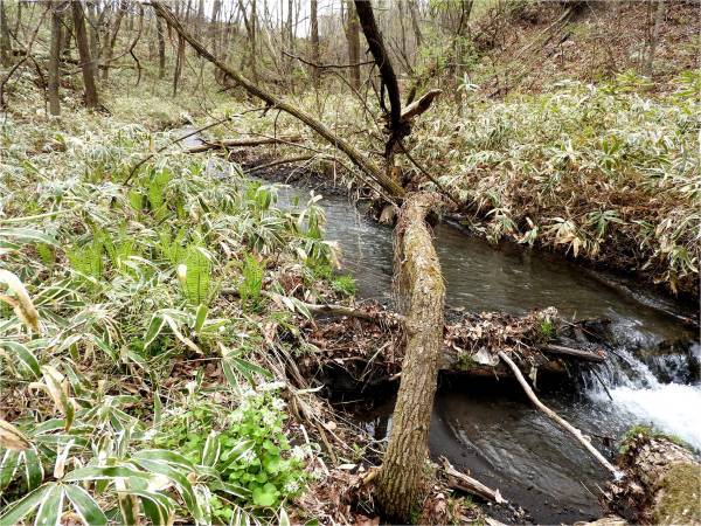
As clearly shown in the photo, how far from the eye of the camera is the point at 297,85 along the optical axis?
31.9 ft

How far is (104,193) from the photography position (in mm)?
3121

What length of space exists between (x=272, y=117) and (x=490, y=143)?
24.8 feet

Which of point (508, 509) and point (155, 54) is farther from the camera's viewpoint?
point (155, 54)

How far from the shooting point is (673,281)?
4793 millimetres

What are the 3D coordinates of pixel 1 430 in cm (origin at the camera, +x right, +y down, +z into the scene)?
(-87, 42, 105)

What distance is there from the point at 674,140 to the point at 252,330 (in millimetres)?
5706

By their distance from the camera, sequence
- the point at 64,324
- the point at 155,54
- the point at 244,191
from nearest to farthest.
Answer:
the point at 64,324, the point at 244,191, the point at 155,54

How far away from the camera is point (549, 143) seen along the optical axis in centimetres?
677

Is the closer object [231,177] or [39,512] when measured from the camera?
[39,512]

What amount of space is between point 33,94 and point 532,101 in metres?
12.1

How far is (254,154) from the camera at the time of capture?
1043 cm

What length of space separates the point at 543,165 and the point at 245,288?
5321 mm

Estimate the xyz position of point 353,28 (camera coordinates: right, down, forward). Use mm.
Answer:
(78, -6276, 11344)

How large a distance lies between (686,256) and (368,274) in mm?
3400

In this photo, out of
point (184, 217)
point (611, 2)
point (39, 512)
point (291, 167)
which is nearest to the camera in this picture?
point (39, 512)

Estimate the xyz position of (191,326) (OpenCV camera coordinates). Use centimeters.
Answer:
(-80, 32, 213)

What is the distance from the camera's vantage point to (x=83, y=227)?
3.21m

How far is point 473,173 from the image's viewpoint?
23.9 ft

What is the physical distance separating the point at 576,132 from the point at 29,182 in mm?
7172

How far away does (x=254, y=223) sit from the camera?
354 cm

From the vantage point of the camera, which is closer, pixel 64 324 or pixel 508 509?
pixel 64 324

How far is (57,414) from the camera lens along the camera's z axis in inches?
68.7
